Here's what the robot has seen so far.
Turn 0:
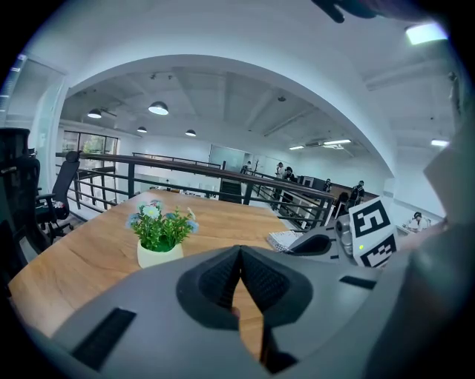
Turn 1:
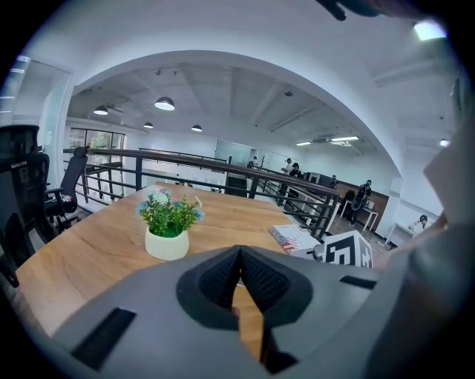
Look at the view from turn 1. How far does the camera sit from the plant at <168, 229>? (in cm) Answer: 26 centimetres
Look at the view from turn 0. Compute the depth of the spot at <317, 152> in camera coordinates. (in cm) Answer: 456 centimetres
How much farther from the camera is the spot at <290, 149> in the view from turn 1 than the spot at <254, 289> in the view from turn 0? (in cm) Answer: 528 centimetres
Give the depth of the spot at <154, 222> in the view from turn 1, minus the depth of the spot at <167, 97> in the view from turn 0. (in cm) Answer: -284 centimetres
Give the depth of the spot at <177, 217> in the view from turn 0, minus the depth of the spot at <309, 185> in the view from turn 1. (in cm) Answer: -86 centimetres
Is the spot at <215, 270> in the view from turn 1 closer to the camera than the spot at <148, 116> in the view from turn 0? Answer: yep
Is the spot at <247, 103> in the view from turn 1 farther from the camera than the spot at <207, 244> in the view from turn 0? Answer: yep
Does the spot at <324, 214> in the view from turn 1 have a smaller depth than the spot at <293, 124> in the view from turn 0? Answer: yep
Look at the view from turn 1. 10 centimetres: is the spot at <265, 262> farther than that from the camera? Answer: nope
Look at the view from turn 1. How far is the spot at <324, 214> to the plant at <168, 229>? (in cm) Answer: 186 centimetres
